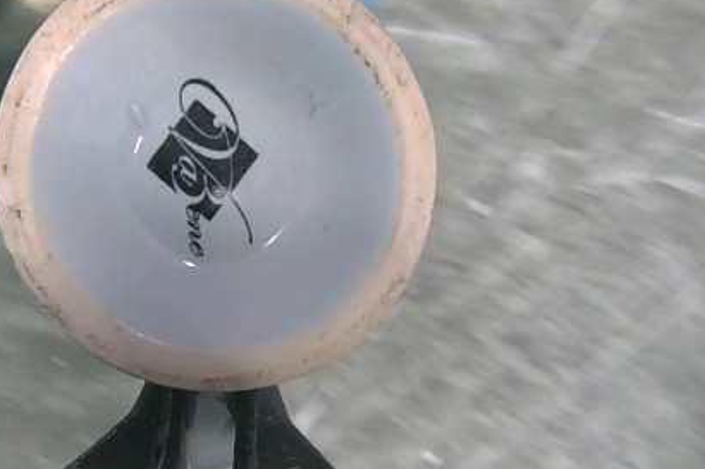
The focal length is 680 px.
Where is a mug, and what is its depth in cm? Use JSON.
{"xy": [214, 152], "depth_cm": 10.2}
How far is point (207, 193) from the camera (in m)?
0.103
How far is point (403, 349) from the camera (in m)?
0.352
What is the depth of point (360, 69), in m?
0.100
